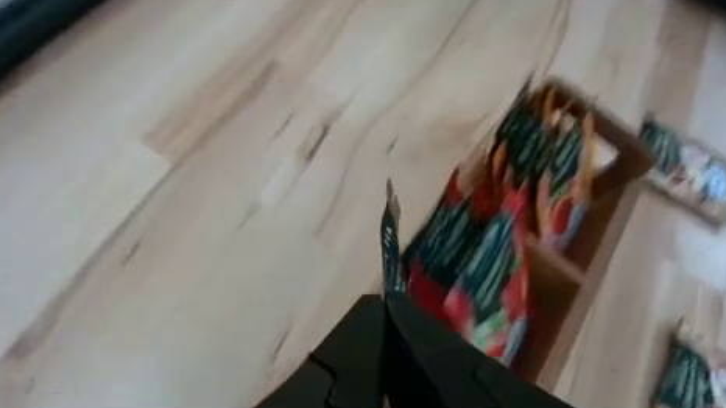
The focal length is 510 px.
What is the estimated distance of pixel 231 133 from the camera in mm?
269

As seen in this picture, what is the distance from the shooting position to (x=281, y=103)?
288mm

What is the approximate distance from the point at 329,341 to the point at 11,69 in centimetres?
25.6

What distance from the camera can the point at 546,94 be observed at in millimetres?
253

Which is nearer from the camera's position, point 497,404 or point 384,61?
point 497,404

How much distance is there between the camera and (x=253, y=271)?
0.236m

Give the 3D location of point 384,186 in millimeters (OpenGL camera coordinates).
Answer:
(11, 10, -280)

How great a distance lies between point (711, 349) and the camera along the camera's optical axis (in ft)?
0.940

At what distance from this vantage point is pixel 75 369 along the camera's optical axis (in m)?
0.195

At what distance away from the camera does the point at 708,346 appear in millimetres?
287

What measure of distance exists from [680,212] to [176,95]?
1.049ft

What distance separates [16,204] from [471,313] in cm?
20.2

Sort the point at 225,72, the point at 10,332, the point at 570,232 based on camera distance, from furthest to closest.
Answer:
1. the point at 225,72
2. the point at 570,232
3. the point at 10,332

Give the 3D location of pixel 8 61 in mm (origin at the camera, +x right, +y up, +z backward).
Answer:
(-177, 71, -245)

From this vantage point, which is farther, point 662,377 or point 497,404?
point 662,377

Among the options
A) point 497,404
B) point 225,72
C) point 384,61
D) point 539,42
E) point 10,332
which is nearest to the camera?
point 497,404

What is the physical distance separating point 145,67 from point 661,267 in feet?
1.051

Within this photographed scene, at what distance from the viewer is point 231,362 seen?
0.702 feet

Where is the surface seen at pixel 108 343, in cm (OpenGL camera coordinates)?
(-10.7, -5.8, -20.3)

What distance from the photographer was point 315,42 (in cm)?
31.7

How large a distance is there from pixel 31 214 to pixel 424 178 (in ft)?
0.650

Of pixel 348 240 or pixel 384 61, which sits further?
pixel 384 61

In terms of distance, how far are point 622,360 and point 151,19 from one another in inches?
12.70
